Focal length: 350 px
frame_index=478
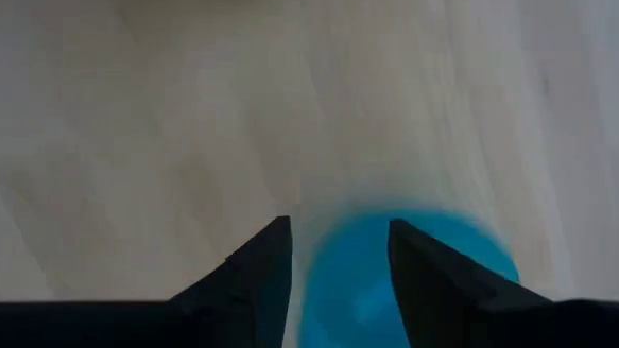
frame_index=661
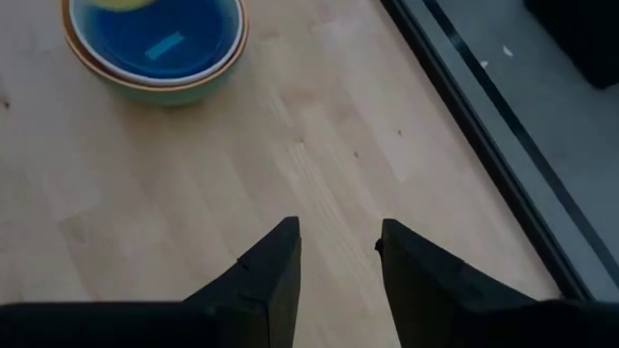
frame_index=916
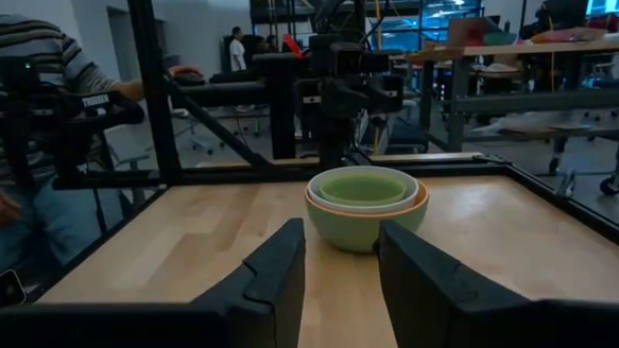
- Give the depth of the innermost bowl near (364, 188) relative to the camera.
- 55.1 centimetres.
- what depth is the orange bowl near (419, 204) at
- 44.9 centimetres.
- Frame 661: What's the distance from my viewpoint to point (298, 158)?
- 40.9 centimetres.
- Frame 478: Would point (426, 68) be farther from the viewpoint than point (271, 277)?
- Yes.
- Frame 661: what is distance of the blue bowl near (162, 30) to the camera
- 37.5 centimetres.
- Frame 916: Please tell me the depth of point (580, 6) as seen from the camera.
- 318.7 centimetres.
